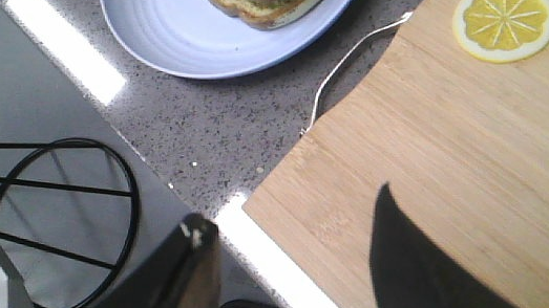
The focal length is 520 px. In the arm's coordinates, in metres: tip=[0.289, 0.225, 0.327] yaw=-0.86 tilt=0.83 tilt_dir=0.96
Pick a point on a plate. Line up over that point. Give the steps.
Plate: at (160, 14)
Where the gripper would land: (387, 305)
Gap right in the picture ≈ -0.161 m
Gap up in the picture ≈ 0.228 m
Picture right, in the arm's axes = (cos(yaw), sin(yaw)) = (cos(-0.86), sin(-0.86)) = (0.652, -0.758)
Picture up, in the arm's axes = (-sin(yaw), cos(yaw)) = (0.758, 0.652)
Move = gap right × picture right + gap up × picture up = -0.161 × (0.652, -0.758) + 0.228 × (0.758, 0.652) = (0.068, 0.271) m
Target = tip + move = (0.289, 0.225) + (0.068, 0.271) = (0.357, 0.496) m
Length of the move = √(0.068² + 0.271²) = 0.279 m
Lined up before the move (within 0.02 m)? 0.279 ≥ 0.02, so no
